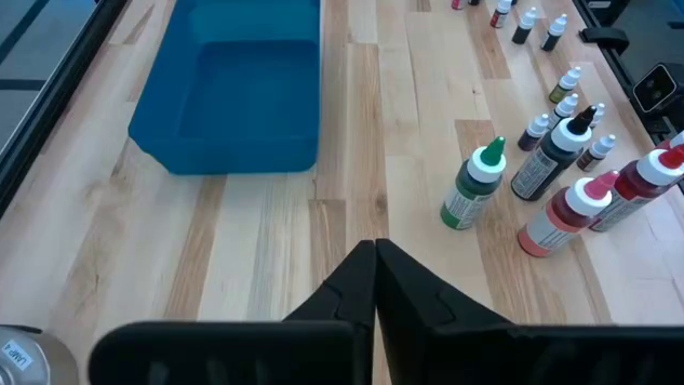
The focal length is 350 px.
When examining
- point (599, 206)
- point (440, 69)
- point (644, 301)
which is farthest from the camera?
point (440, 69)

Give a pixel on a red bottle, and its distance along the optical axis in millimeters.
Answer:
[643,184], 285 millimeters

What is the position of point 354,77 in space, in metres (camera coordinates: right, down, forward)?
(0.017, -0.154, 0.469)

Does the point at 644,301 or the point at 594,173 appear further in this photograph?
the point at 594,173

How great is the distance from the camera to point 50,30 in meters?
1.904

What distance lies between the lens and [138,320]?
0.308 meters

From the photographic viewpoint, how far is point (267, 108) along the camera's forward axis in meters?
0.440

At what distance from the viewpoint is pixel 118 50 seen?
19.65 inches

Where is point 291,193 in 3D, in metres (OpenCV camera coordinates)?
(-0.054, 0.001, 0.376)

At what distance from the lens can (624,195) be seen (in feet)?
0.987

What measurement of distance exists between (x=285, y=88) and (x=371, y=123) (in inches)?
4.93

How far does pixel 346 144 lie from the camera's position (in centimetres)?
41.0

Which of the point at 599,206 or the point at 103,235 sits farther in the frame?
the point at 103,235

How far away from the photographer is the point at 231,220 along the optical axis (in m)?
0.360

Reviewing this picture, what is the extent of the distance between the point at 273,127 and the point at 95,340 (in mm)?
274

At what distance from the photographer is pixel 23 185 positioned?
1.254 ft

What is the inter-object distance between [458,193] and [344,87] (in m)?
0.228
